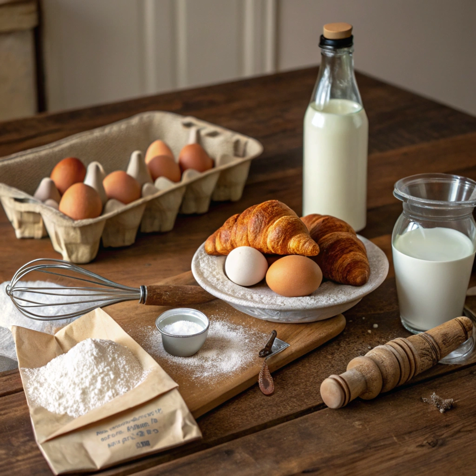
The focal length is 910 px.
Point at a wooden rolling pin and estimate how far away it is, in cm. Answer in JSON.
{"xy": [394, 362], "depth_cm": 84.5}
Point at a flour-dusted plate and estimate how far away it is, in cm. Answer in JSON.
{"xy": [283, 305], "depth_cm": 90.2}
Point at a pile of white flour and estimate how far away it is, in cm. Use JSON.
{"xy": [83, 378], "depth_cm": 82.3}
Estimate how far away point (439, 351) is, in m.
0.866
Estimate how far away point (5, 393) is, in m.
0.860
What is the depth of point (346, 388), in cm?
82.2
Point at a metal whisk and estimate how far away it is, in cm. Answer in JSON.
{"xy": [88, 293], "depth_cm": 101.0}
